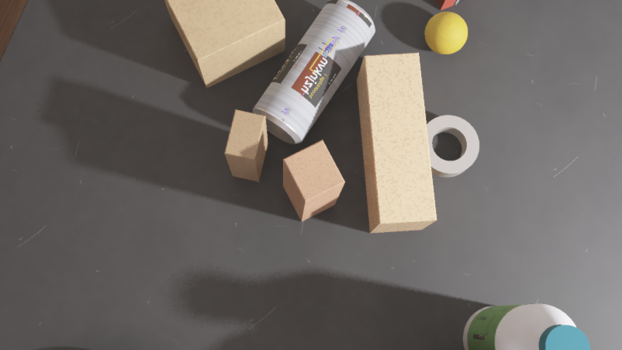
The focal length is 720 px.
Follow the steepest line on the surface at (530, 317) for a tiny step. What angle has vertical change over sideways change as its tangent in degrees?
Approximately 63 degrees.
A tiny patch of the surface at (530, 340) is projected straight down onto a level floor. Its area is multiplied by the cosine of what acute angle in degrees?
Approximately 63 degrees.
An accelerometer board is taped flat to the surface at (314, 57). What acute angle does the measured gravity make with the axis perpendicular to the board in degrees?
Approximately 6 degrees.
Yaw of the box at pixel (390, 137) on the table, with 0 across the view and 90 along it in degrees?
Approximately 86 degrees.
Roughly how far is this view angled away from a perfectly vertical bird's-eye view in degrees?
Approximately 11 degrees.
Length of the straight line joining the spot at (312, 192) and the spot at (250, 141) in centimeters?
Approximately 6.8 centimetres.
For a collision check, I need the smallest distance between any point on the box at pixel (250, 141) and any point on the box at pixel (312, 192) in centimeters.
Approximately 2.3 centimetres.
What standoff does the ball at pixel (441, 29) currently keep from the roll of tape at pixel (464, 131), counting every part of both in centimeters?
Approximately 6.0 centimetres.
